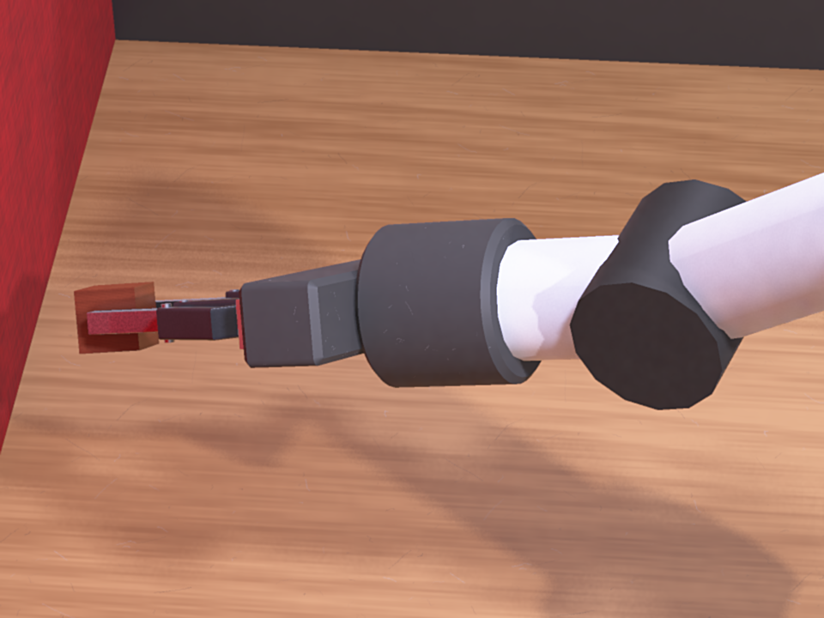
point <140, 572> camera depth: 1.4 metres
depth at the cube at <110, 302>: 1.3 metres
distance from camera to point <743, 251>: 1.1 metres
